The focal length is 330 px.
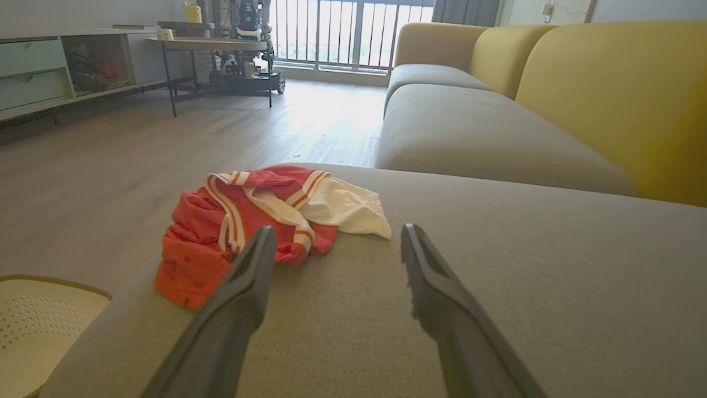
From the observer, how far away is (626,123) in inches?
33.35

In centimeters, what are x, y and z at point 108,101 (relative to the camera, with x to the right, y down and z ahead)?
(-191.7, -76.3, 242.1)

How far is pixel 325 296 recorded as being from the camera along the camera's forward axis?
287mm

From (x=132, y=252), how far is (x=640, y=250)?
1.106 meters

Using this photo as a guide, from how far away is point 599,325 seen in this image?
276 millimetres

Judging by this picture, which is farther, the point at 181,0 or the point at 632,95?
the point at 181,0

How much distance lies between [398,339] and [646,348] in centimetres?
20.2

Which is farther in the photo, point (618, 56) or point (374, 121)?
point (374, 121)

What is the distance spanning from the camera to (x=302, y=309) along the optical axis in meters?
0.273

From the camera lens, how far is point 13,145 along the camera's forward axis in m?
1.527

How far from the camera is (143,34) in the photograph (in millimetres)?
2182

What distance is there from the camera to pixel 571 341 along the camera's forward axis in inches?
10.29

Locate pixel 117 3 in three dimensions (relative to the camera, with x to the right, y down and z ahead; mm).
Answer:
(-1807, -1501, 2356)

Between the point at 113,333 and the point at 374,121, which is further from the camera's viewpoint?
the point at 374,121

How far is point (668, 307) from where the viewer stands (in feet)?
0.970

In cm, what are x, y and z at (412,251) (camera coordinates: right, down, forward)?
(1.7, 1.6, 9.7)

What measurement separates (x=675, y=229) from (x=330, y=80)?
386.5 centimetres

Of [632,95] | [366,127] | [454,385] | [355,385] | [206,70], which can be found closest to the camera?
[454,385]

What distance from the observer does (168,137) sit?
69.58 inches

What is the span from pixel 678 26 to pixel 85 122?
8.956 ft

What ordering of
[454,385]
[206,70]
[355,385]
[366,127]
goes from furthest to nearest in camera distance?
[206,70]
[366,127]
[355,385]
[454,385]

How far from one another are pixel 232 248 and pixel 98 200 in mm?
1182

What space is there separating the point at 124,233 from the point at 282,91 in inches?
96.23
